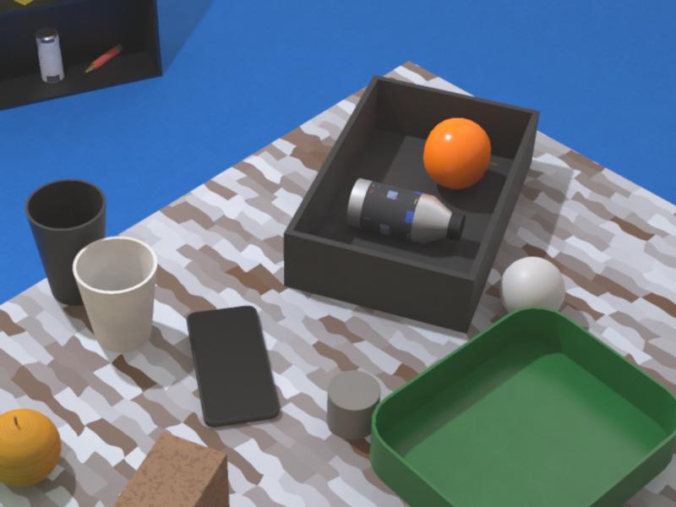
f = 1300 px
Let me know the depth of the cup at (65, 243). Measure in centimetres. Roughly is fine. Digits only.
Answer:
127
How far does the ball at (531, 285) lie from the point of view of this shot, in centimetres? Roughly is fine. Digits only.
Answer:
129
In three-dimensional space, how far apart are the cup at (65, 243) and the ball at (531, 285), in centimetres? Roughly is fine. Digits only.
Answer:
46
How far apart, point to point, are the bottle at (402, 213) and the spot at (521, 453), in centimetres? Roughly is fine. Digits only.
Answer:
31
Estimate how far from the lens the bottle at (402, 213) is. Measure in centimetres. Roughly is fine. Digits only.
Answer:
139
